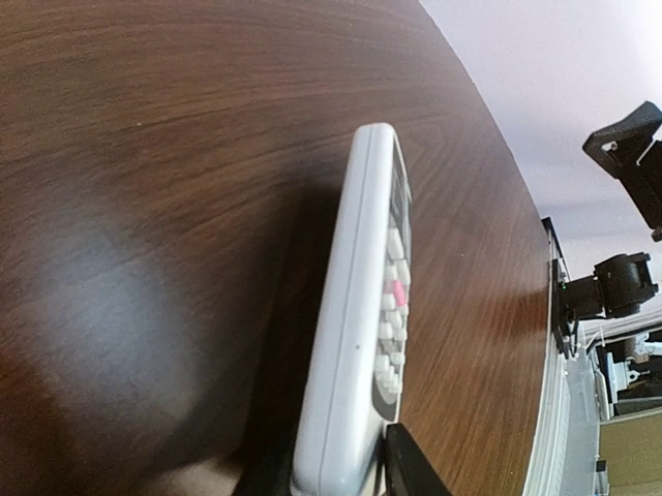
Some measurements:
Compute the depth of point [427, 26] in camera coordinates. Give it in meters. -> 0.437 meters
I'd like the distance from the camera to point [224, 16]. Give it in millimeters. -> 132 millimeters
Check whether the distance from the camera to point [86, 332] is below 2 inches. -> No
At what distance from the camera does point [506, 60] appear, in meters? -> 0.496 meters
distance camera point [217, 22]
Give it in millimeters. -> 128 millimeters
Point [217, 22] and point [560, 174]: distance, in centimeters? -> 63.1 centimeters
